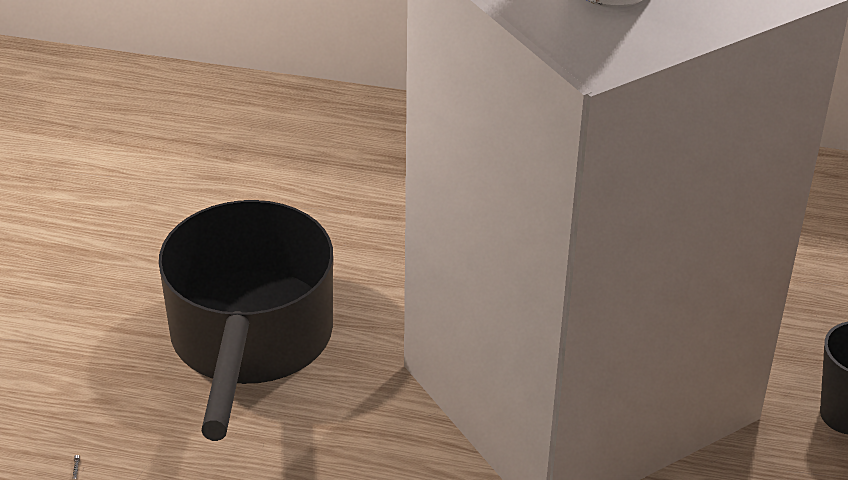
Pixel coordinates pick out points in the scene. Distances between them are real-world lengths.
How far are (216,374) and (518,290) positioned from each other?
29.1cm

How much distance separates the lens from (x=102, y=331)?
1.637 m

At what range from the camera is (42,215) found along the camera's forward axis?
1.773 meters

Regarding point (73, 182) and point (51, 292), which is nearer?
point (51, 292)

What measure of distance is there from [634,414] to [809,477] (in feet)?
0.655

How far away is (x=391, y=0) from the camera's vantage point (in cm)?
188.4

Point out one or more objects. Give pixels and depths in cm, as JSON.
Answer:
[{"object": "pot", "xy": [246, 277], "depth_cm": 169.5}]

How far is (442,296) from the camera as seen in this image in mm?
1471

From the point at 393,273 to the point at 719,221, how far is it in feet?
1.553

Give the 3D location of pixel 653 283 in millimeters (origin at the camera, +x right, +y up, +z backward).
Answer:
(187, -36, -1326)

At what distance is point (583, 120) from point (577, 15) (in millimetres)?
105

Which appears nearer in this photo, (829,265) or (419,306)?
(419,306)

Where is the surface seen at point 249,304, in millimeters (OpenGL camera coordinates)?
(-179, -66, -1664)

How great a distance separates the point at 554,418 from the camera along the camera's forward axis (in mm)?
1367

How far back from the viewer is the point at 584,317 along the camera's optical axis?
1.300 meters

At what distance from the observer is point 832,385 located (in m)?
1.513

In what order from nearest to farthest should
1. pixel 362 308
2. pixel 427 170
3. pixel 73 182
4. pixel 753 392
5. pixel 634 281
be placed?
1. pixel 634 281
2. pixel 427 170
3. pixel 753 392
4. pixel 362 308
5. pixel 73 182

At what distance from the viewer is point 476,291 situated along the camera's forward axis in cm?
140.7
